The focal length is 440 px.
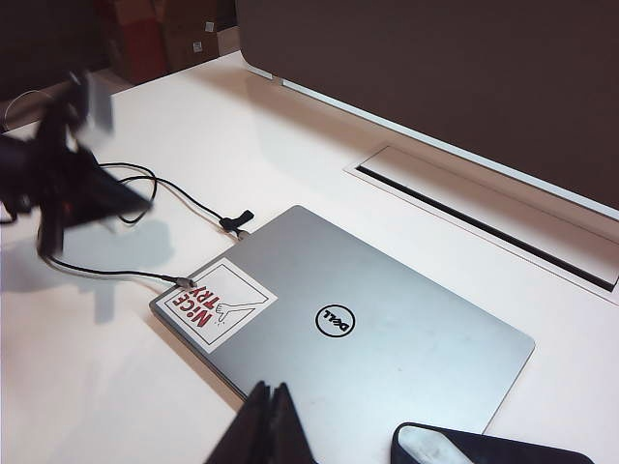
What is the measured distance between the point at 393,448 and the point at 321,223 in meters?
0.285

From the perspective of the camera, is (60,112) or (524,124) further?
(524,124)

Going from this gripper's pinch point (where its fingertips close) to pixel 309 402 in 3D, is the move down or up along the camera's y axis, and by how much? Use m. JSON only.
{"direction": "down", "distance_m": 0.112}

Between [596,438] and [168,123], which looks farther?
[168,123]

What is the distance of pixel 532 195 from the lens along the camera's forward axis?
642 millimetres

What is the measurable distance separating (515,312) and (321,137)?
0.430 m

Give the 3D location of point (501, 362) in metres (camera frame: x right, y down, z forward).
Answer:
(0.175, 0.124, 0.415)

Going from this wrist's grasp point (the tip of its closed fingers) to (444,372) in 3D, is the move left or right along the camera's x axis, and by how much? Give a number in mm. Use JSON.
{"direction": "right", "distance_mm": 128}

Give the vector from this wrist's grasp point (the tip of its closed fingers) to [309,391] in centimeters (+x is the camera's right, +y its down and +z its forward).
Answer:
(0.4, 10.5, 29.5)

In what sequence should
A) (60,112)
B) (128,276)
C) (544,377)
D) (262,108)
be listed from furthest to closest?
1. (262,108)
2. (128,276)
3. (544,377)
4. (60,112)

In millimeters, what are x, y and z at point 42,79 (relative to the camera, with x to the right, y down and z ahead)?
(-1677, -927, 2709)

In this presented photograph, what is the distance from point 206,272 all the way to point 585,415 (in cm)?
39.6

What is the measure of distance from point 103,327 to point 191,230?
0.165 metres

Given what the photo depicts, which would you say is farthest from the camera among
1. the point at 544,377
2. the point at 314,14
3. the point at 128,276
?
the point at 314,14

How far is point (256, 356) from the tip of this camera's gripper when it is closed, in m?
0.333

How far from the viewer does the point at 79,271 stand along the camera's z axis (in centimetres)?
51.7

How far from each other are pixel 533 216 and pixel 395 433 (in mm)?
395

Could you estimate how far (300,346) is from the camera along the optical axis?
42.4 centimetres

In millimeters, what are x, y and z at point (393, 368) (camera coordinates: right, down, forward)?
(72, 128, 408)

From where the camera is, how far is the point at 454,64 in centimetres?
62.3

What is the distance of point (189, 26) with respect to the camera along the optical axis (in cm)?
272.6

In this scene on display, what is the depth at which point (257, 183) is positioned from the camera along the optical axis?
658mm

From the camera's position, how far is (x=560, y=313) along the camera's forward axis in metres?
0.483

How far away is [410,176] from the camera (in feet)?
2.221

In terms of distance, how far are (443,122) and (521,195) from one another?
162 mm

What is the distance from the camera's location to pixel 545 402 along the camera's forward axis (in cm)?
40.4

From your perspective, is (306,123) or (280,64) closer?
(306,123)
